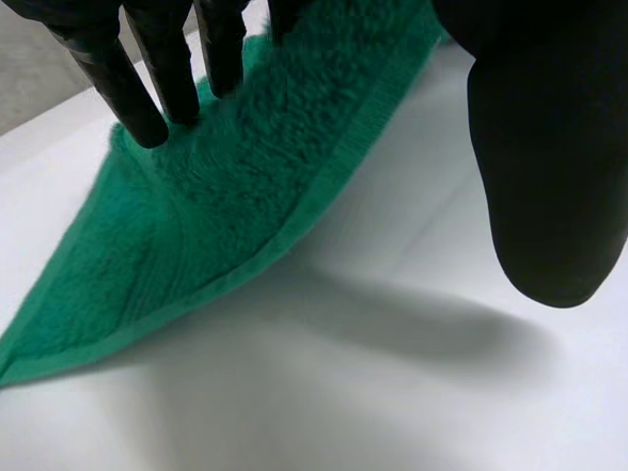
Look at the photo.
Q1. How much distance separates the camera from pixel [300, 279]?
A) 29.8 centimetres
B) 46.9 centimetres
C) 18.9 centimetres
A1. C) 18.9 centimetres

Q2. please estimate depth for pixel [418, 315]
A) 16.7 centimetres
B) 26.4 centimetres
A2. A) 16.7 centimetres

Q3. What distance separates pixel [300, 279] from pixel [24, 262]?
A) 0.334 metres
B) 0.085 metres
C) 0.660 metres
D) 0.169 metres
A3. D) 0.169 metres

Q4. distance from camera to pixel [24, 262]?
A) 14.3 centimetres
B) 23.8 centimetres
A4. B) 23.8 centimetres

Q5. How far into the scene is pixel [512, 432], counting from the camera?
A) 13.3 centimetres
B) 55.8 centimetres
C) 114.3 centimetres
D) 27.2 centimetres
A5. A) 13.3 centimetres

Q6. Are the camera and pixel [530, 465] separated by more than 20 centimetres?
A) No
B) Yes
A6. A) No

